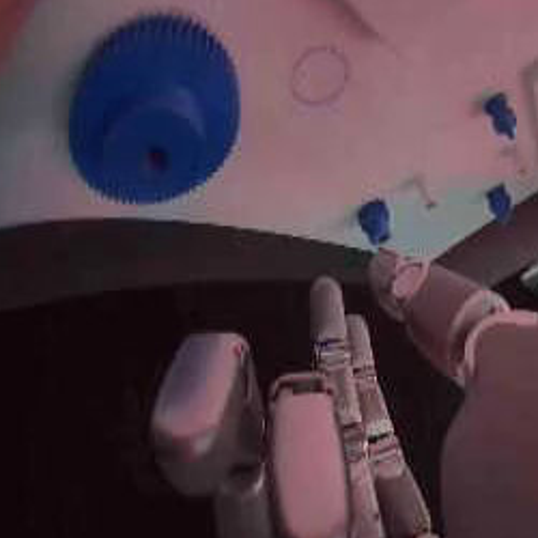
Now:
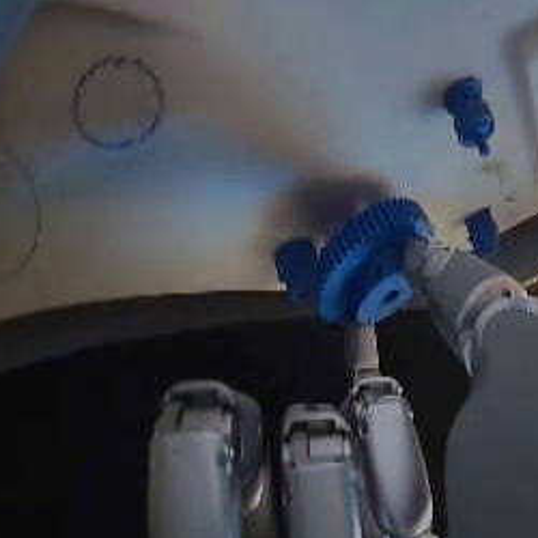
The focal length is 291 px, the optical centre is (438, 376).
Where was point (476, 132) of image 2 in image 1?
[506, 125]
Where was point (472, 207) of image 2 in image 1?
[492, 183]
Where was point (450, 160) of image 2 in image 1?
[482, 147]
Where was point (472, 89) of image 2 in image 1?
[501, 100]
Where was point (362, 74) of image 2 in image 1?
[443, 91]
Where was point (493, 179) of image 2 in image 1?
[511, 160]
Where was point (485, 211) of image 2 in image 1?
[501, 187]
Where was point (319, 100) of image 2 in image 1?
[418, 103]
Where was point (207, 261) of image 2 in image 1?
[313, 210]
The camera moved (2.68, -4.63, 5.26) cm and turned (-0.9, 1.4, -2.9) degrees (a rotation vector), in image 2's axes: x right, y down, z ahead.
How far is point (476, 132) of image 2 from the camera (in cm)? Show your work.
Match in image 1: (506, 125)
Lens distortion: too large to triangulate
Depth ≈ 8.4 cm
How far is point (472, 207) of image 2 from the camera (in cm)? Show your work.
Match in image 1: (492, 183)
Lens distortion: too large to triangulate
Depth ≈ 17.6 cm
